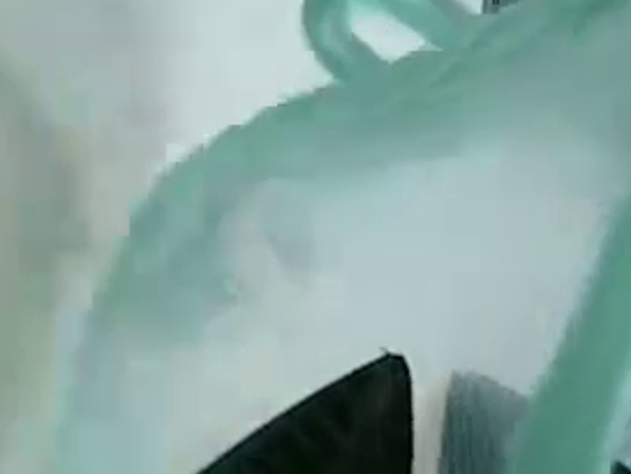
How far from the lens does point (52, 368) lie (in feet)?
0.99

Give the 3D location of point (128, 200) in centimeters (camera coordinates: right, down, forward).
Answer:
(-5.4, -1.1, 31.7)

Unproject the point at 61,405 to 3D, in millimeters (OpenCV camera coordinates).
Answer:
(-68, 46, 298)

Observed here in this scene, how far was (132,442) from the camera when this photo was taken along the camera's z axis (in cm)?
27.2

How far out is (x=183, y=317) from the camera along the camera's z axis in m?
0.26

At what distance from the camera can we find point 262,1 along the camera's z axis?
34.9cm

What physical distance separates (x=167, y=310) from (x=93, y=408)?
0.123 ft

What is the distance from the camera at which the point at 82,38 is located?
0.994 ft

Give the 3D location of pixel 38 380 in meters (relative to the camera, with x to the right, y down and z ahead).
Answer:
(-0.074, 0.039, 0.298)

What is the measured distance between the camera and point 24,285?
0.29 meters

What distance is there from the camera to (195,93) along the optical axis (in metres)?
0.33

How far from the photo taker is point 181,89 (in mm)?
329

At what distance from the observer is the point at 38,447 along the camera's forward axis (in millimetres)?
294
